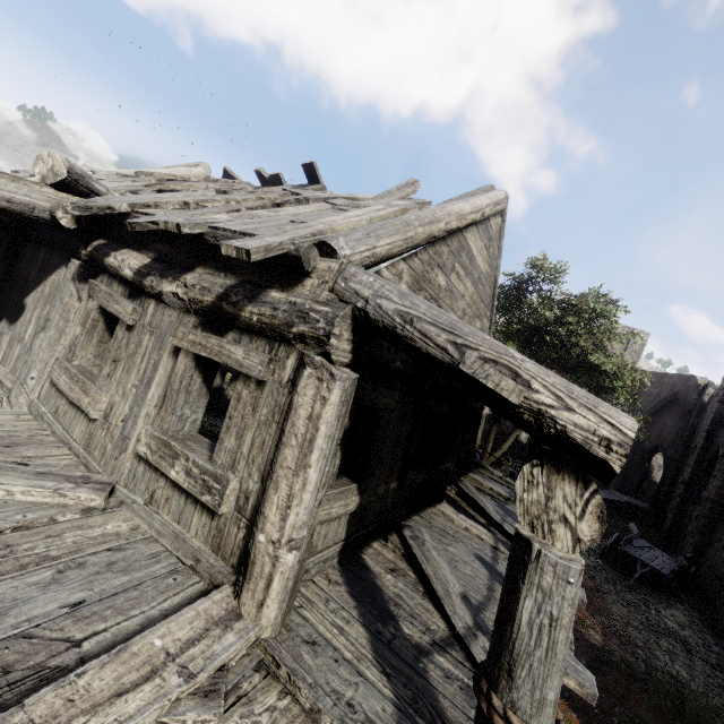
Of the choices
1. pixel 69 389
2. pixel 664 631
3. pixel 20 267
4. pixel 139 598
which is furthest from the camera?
pixel 664 631

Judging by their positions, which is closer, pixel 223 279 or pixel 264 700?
pixel 264 700

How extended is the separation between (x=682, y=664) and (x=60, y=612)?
12724 mm

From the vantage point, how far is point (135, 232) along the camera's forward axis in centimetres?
487

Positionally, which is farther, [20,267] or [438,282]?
[20,267]

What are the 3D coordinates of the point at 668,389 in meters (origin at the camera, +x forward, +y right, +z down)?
(25.59, 21.63, 1.96)

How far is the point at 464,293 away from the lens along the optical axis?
686 cm

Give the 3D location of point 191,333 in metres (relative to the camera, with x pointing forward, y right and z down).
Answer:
(3.77, -1.77, -0.30)

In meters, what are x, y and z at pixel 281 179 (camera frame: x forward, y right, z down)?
(10.54, -2.35, -5.32)

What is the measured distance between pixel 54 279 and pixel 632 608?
1615cm

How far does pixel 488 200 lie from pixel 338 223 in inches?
144

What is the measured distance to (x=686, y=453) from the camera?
22500mm

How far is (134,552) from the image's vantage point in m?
3.29

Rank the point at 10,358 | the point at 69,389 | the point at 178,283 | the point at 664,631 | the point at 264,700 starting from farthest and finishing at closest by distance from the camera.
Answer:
the point at 664,631 → the point at 10,358 → the point at 69,389 → the point at 178,283 → the point at 264,700

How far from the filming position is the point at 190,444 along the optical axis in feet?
12.3

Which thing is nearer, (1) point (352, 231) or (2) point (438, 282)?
(1) point (352, 231)

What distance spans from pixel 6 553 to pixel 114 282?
3456 mm

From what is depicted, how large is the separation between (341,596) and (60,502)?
291 cm

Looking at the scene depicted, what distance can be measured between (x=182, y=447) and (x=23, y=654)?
1682 millimetres

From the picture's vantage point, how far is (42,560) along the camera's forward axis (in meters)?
2.89

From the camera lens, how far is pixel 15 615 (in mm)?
2424

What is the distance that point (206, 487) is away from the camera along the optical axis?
330 cm

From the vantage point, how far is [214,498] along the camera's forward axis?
324 centimetres
